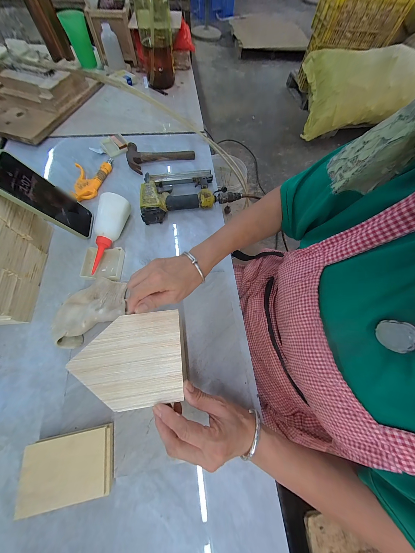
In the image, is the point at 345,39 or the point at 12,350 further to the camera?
the point at 345,39

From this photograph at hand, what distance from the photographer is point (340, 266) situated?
0.653 ft

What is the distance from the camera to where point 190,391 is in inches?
9.11

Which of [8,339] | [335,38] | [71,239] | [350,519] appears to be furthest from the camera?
[335,38]

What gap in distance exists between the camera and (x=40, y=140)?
20.99 inches

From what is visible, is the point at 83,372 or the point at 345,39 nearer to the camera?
the point at 83,372

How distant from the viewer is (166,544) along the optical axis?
0.243m

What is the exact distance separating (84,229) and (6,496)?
44.3 centimetres

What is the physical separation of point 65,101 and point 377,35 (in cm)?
247.5

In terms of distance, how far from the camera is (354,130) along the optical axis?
5.397 ft

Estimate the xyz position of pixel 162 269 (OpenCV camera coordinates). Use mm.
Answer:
(-59, -10, 243)

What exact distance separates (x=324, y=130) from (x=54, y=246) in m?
2.135

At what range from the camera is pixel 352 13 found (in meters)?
1.377

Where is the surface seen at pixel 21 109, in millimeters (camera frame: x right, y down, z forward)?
(-569, -513, 557)

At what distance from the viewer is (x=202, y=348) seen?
13.10 inches

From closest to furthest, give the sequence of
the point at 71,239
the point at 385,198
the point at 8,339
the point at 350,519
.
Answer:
1. the point at 385,198
2. the point at 350,519
3. the point at 8,339
4. the point at 71,239

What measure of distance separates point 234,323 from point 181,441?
0.194 m

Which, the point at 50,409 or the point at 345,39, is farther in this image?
the point at 345,39

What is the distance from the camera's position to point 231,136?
162.8cm

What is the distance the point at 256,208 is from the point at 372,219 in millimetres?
156

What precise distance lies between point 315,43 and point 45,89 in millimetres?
2167

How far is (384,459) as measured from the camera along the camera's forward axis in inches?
6.39

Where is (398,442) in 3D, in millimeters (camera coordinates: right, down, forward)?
(161, 141, 154)
